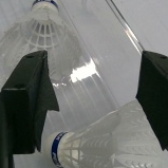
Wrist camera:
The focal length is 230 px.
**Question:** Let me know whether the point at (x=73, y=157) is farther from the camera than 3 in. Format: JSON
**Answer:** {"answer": true}

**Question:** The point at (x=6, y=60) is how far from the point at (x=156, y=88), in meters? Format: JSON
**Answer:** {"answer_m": 0.133}

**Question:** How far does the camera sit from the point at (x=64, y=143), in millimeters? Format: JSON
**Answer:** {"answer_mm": 153}

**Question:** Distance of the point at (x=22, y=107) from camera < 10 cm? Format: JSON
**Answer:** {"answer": true}

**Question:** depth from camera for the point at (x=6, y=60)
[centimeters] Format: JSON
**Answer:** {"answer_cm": 18.7}

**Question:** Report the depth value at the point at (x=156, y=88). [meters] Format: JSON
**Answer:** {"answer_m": 0.095}

